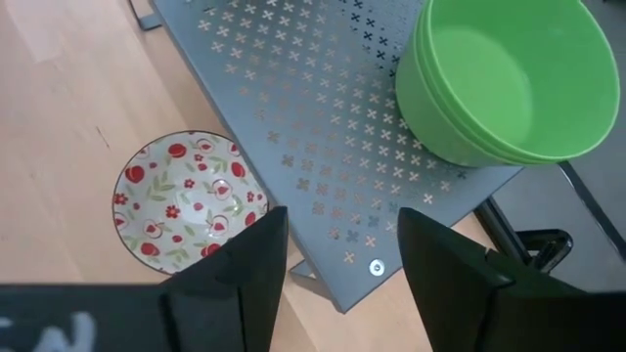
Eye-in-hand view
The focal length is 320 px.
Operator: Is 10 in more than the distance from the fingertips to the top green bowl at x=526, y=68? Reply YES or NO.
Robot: YES
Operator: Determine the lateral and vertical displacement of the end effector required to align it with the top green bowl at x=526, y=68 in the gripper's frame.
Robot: right by 5.4 in / up by 1.9 in
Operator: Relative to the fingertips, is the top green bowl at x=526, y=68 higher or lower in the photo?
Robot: higher
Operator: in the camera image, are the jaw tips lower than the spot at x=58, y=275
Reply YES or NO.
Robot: NO
